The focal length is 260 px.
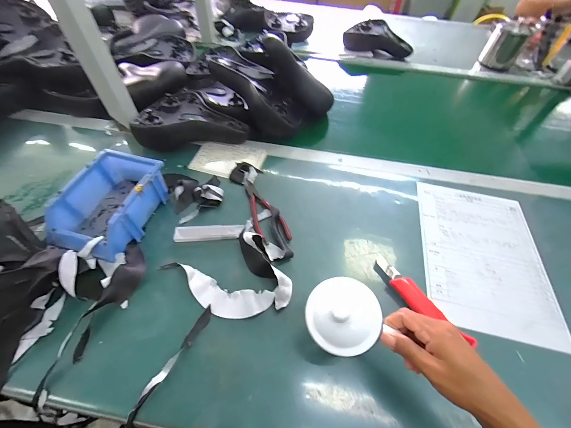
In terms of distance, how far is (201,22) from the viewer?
92.3 cm

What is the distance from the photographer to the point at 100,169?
46.7cm

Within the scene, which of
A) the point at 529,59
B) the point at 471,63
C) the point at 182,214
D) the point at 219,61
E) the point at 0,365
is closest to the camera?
the point at 0,365

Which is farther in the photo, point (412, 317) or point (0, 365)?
point (0, 365)

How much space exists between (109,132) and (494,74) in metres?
1.245

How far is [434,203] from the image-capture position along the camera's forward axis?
536 millimetres

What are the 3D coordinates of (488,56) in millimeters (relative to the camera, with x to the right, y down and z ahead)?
(737, -574, 930)

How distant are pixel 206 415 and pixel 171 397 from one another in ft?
0.156

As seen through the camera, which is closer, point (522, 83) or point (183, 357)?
point (183, 357)

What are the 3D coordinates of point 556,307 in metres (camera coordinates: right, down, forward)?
(0.434, 0.150, 0.411)

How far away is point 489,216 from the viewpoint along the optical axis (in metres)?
0.512

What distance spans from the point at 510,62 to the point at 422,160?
0.453 metres

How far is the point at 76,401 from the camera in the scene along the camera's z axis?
31.9cm

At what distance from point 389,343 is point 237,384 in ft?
0.660

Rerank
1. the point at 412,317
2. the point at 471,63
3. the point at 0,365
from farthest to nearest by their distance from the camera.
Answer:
the point at 471,63, the point at 0,365, the point at 412,317

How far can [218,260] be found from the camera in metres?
0.443

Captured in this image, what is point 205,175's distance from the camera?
542 mm

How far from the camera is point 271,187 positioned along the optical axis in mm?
560

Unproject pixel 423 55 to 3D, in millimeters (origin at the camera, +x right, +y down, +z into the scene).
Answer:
(550, -635, 1026)

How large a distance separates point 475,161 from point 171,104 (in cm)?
118.3

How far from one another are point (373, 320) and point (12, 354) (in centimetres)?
45.9

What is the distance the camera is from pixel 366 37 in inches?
37.15

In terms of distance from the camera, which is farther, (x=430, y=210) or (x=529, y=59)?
(x=529, y=59)
